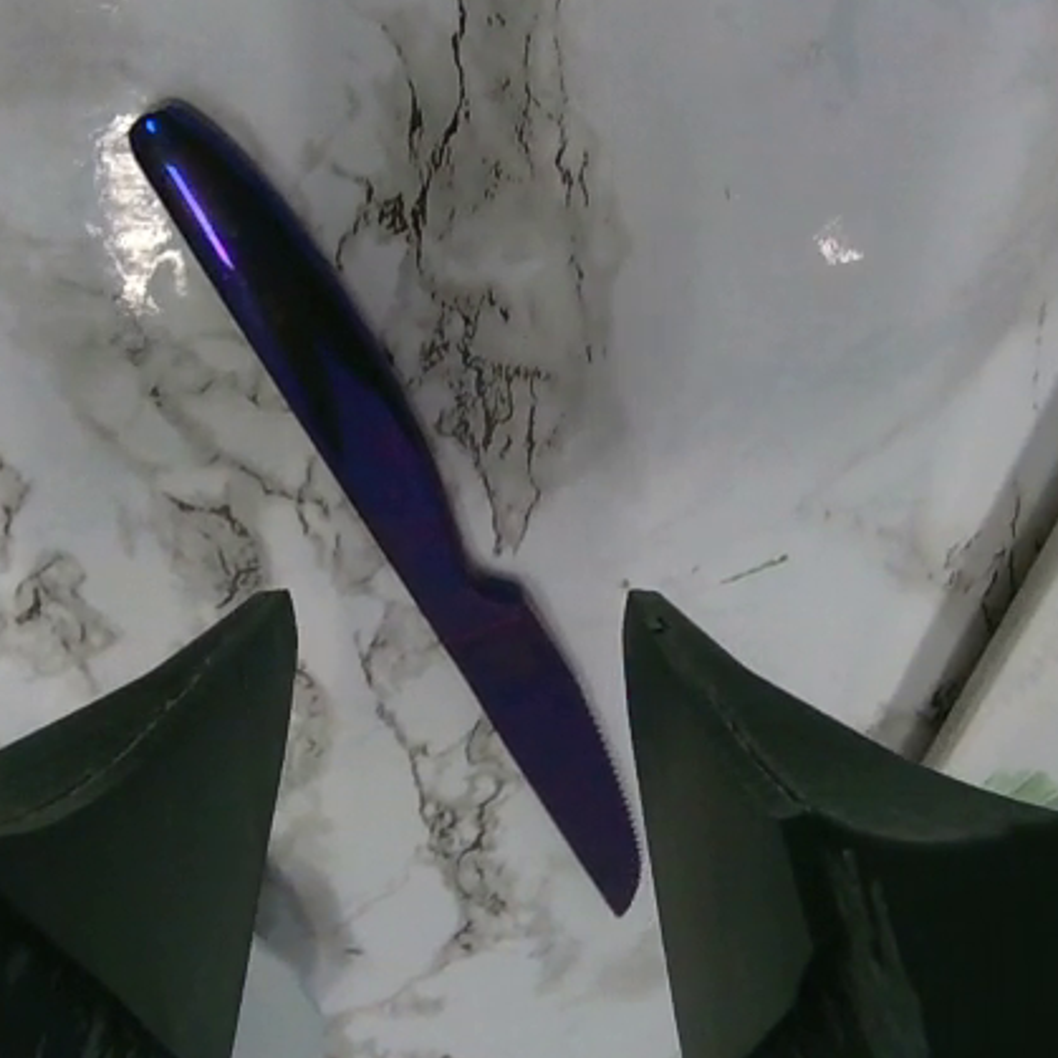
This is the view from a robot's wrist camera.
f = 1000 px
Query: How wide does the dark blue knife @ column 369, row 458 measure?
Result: Around 0.6 inches
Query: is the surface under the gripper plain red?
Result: No, it's white and grey marble-patterned.
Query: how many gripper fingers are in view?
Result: Two
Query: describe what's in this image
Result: A shiny dark blue-purple table knife lies diagonally on a white and grey marble-patterned surface, between two dark gripper fingers.
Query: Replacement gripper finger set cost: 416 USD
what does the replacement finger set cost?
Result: 416 USD
